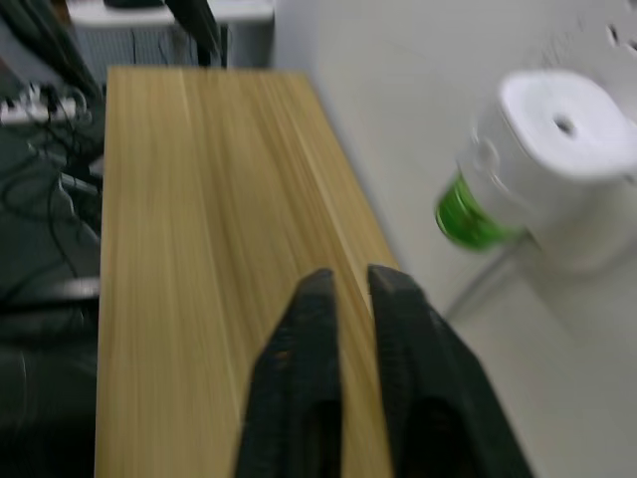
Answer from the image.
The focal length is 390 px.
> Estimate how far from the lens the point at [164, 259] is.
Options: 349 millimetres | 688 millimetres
349 millimetres
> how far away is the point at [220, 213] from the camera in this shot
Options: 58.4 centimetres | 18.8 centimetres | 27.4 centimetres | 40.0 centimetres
40.0 centimetres
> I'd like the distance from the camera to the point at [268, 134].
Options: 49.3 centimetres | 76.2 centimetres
49.3 centimetres
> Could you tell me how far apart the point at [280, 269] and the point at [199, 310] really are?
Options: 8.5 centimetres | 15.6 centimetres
8.5 centimetres
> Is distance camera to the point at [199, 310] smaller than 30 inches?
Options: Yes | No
Yes
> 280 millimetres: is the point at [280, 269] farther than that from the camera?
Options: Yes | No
Yes
